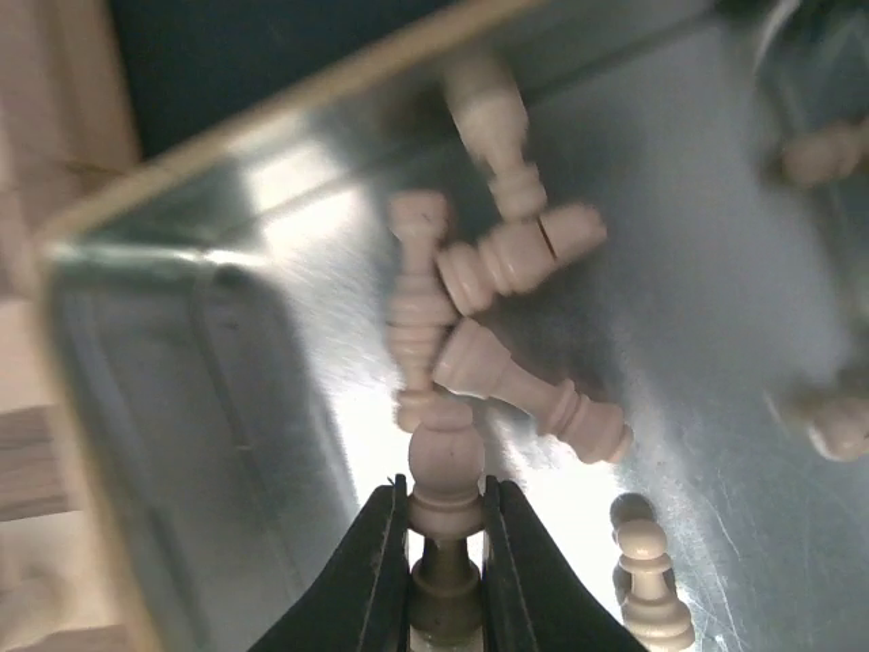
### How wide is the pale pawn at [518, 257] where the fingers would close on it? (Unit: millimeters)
~15 millimeters

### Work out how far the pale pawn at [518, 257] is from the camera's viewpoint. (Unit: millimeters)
~120 millimeters

